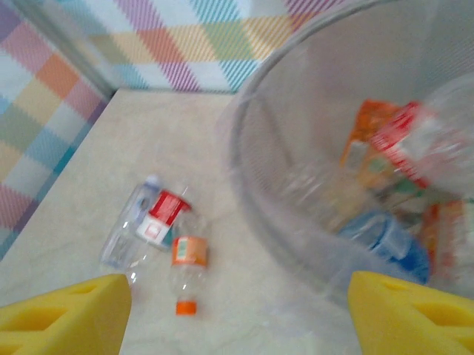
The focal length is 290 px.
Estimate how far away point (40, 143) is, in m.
0.75
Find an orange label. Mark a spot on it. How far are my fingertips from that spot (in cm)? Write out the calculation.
Where the fingertips would meet: at (238, 288), depth ~ 9.3 cm
Orange label: at (189, 249), depth ~ 44.4 cm
Forward = object depth - fingertip depth = 44.4 - 9.3 = 35.1 cm
Right of the fingertips ~ -6.8 cm
Down from the fingertips ~ 7.4 cm
Straight-line distance = sqrt(forward**2 + right**2 + down**2) = sqrt(35.1**2 + (-6.8)**2 + 7.4**2) = 36.5 cm
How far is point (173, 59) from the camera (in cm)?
66.7
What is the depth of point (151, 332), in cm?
46.0
